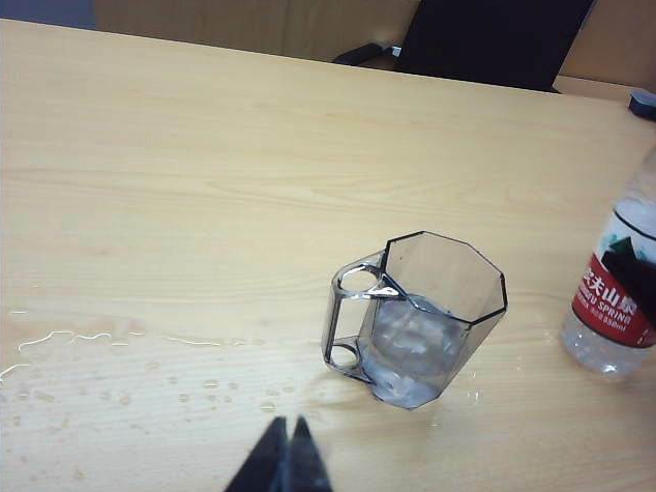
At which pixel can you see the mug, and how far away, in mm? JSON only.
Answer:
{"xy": [420, 319], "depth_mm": 261}

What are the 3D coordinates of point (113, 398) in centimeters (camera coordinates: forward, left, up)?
(29.0, 13.1, -9.3)

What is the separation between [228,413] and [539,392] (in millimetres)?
232

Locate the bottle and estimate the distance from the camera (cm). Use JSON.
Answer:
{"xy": [612, 309], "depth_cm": 35.4}

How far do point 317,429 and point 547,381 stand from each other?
191mm

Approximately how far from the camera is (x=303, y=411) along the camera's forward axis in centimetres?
30.7

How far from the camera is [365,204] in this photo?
0.508 m

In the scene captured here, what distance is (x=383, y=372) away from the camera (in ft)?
0.995

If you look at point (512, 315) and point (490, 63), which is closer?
point (512, 315)

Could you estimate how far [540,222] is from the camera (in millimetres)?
556

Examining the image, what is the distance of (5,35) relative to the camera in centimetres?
65.3

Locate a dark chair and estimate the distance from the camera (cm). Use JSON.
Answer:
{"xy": [493, 39], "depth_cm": 136.5}

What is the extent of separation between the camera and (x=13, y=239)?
0.373 metres

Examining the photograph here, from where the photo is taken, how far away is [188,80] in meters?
0.655

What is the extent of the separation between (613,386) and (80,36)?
0.791m

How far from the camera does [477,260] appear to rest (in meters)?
0.305

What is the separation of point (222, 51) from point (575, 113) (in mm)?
656

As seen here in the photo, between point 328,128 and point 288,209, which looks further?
point 328,128

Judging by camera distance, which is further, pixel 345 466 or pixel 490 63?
pixel 490 63

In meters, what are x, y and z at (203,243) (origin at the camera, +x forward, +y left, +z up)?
(0.411, 0.109, 0.002)
